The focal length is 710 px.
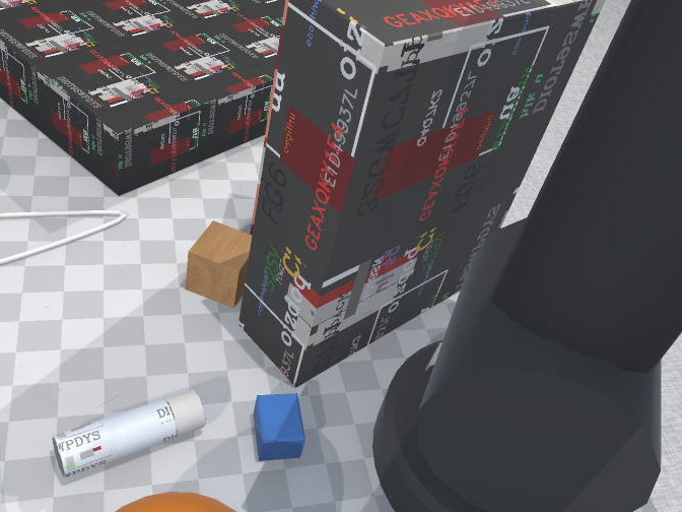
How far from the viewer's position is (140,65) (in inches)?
21.12

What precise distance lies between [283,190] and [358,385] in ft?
0.450

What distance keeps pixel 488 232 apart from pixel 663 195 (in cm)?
24.1

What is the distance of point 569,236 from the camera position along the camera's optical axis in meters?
0.262

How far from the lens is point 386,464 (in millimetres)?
368

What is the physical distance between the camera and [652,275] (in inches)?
9.79

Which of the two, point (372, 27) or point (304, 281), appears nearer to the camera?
point (372, 27)

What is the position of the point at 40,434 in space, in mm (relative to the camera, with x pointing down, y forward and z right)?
(90, 367, -151)

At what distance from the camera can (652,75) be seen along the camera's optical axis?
0.716ft

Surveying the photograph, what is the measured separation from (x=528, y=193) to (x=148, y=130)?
138.8cm

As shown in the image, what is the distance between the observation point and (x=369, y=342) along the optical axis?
450mm

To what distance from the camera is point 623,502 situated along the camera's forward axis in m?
0.300

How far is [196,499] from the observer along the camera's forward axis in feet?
0.948

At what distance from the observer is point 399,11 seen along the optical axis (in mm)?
296

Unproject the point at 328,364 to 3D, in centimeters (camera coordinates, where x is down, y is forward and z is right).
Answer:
(6.5, 42.6, -0.7)

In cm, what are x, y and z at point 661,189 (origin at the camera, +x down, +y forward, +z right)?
(-2.2, 22.9, 10.6)

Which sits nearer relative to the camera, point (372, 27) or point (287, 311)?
point (372, 27)

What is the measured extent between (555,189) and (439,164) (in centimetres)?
10.0

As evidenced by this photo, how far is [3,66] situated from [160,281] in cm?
21.8

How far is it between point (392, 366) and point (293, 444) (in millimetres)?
95
